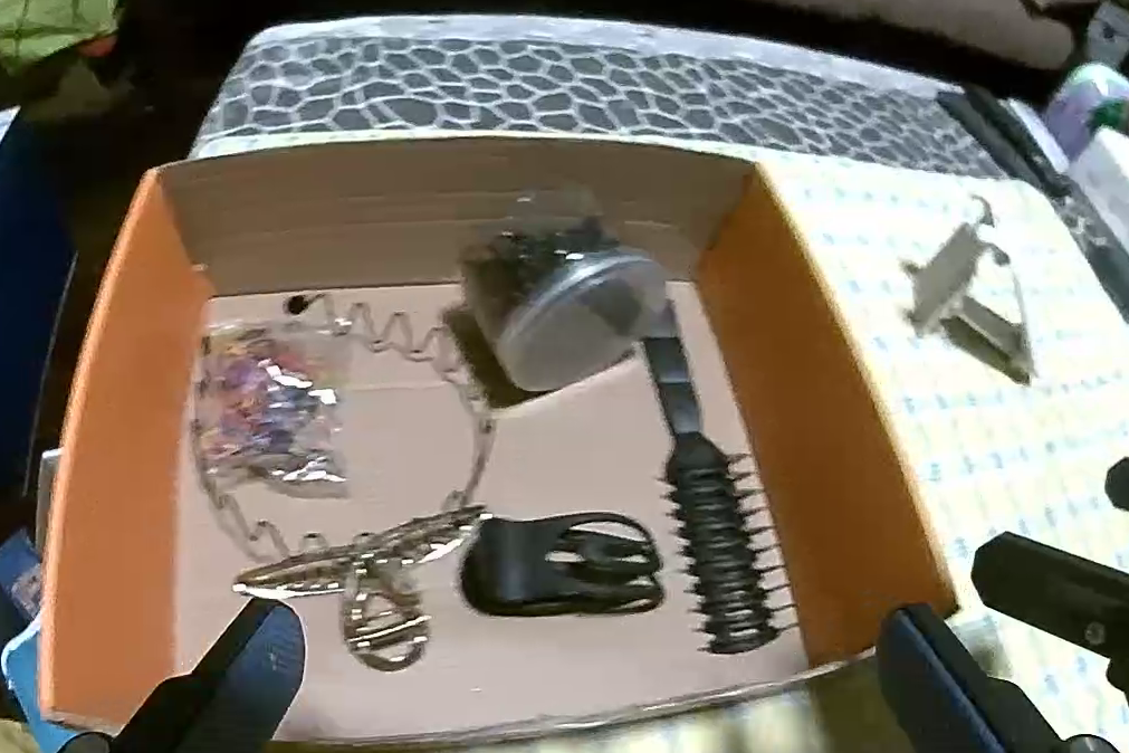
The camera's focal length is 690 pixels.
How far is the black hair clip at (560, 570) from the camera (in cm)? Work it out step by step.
True size ≈ 4.0 cm
Edge pixels: (559, 516), (562, 613)
Size in pixels = √((562 − 559)² + (613 − 516)²) = 97 px
Depth = focal length × true size ÷ size in pixels = 690 × 4.0 ÷ 97 = 28.5 cm
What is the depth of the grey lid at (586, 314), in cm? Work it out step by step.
True size ≈ 8.2 cm
Edge pixels: (515, 383), (648, 256)
Size in pixels = √((648 − 515)² + (383 − 256)²) = 184 px
Depth = focal length × true size ÷ size in pixels = 690 × 8.2 ÷ 184 = 30.7 cm
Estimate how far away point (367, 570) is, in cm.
26.9
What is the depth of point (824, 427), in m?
0.282
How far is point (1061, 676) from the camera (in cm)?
29.8
